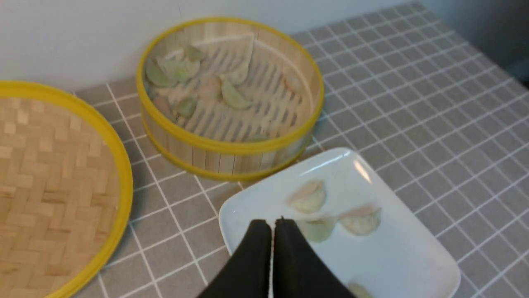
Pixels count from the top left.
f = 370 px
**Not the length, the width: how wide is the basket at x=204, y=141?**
Something like 9.6 in.

